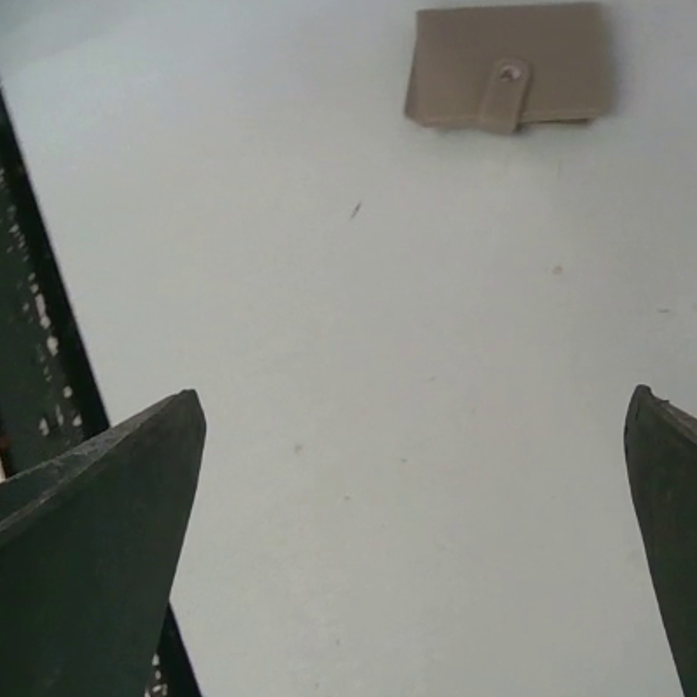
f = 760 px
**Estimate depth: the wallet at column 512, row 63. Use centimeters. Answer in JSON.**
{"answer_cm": 41}

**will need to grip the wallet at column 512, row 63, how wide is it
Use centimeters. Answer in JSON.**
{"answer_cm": 11}

